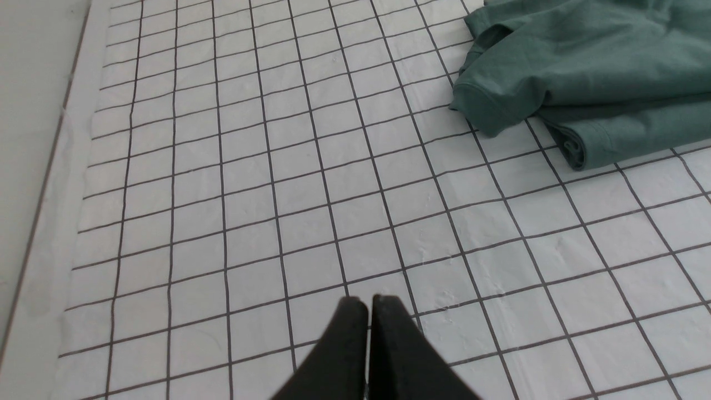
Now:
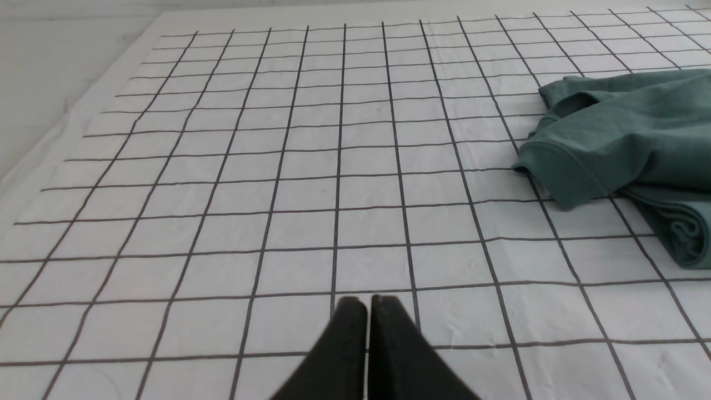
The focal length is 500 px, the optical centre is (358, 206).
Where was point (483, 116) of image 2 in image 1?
[422, 53]
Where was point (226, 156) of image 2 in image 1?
[220, 136]
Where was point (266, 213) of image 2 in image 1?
[270, 184]
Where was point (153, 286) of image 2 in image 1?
[207, 261]
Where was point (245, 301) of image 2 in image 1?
[277, 259]
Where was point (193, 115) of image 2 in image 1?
[176, 98]
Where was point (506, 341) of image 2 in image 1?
[458, 251]
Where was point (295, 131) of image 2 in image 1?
[269, 99]
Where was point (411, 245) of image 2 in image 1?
[383, 191]
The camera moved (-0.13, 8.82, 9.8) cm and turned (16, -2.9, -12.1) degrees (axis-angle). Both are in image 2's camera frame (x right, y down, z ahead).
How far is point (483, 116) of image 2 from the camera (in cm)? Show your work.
Same point in image 1: (422, 53)
Lens distortion: small
Without the rotation = (422, 53) rotated by (-16, 2.9, 12.1) degrees = (460, 214)
Shift in y = 214 - 116 = 98 px
Pixels from centre = 214 - 206 = 8 px
Depth = (focal length · move down - pixels from centre · move ahead) / shift = (500 · 8.82 - 8 · 9.8) / 98 = (4410 - 78.4) / 98 = 4331.6 / 98 = 44.2 cm
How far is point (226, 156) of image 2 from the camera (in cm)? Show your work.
Same point in image 1: (220, 136)
Lens distortion: small
Without the rotation = (220, 136) rotated by (-16, 2.9, 12.1) degrees = (250, 251)
Shift in y = 251 - 156 = 95 px
Pixels from centre = 251 - 206 = 45 px
Depth = (focal length · move down - pixels from centre · move ahead) / shift = (500 · 8.82 - 45 · 9.8) / 95 = (4410 - 441) / 95 = 3969 / 95 = 41.8 cm
